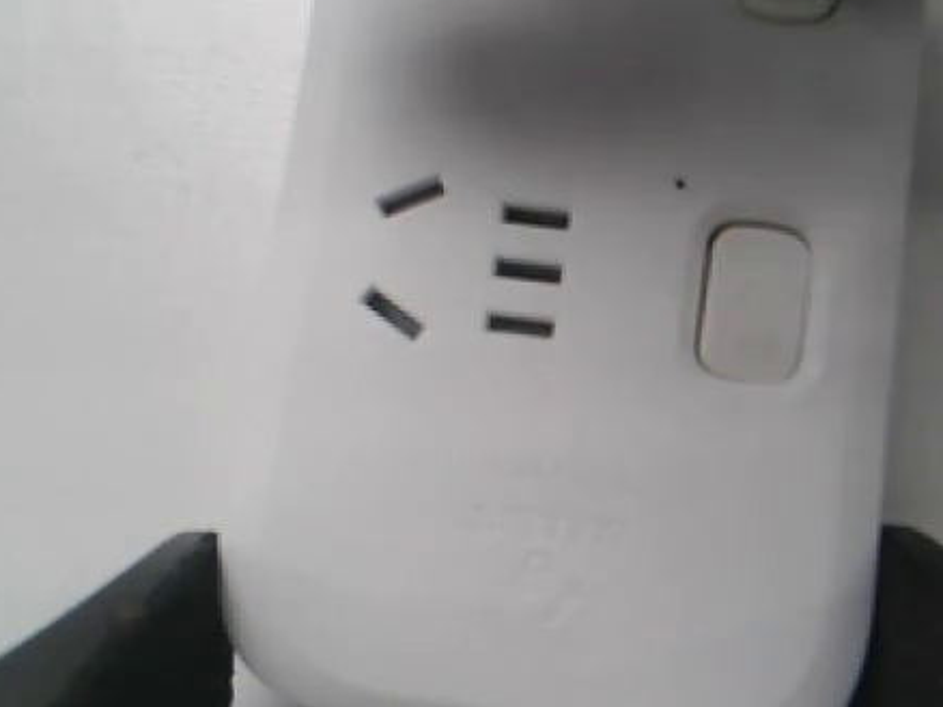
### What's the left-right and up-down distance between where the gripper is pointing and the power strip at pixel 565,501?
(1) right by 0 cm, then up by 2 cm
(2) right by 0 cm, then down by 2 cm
1

